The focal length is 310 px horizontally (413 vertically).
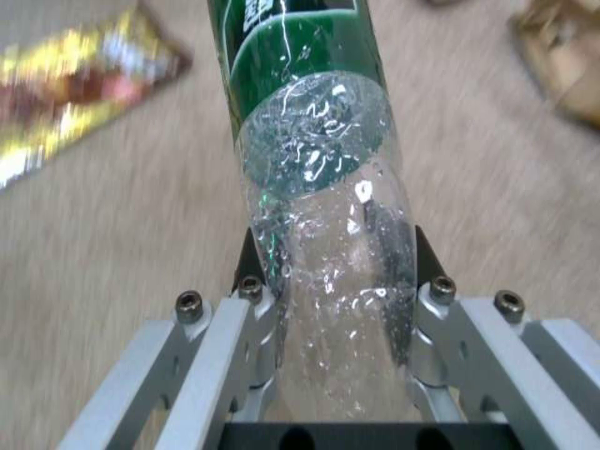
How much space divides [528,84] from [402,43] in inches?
5.59

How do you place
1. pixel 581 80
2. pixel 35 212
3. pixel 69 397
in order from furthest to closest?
pixel 581 80 > pixel 35 212 > pixel 69 397

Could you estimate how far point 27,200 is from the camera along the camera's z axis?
0.188 m

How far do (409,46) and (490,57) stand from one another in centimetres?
9.9

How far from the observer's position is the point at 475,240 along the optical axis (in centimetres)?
22.1

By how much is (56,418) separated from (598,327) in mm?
317

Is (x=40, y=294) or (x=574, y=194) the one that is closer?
(x=40, y=294)

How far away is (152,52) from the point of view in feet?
0.853

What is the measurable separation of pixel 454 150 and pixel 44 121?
0.319m

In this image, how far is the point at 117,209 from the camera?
7.63 inches

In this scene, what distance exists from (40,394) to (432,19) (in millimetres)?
441

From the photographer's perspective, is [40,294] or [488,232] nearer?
[40,294]

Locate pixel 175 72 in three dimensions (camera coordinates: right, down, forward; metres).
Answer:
(-0.107, -0.100, 0.261)

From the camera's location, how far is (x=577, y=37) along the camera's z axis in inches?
12.37

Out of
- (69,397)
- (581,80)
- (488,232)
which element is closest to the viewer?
(69,397)

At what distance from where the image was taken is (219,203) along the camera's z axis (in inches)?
8.12

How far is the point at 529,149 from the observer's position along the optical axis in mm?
278

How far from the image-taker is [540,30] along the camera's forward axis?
34.6 centimetres

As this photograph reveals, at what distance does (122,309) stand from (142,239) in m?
0.035

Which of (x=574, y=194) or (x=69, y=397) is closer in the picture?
(x=69, y=397)

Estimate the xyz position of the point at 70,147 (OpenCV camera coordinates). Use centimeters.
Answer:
(-16.0, -4.1, 21.1)

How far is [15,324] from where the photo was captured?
0.156 metres

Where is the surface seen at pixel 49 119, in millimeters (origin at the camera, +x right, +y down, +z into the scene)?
(-178, -57, 215)
